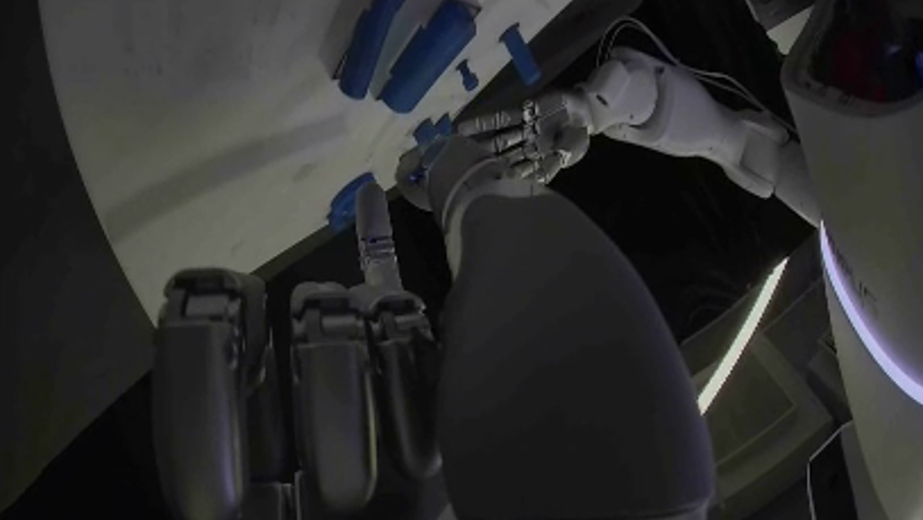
check: width of the slim blue bar at pixel (434, 48) < 2 in?
Yes.

Find the distance between the slim blue bar at pixel (434, 48) and the camera. Answer in inches.
5.5

Actual length of the slim blue bar at pixel (434, 48), please. Answer in inches.
2.4

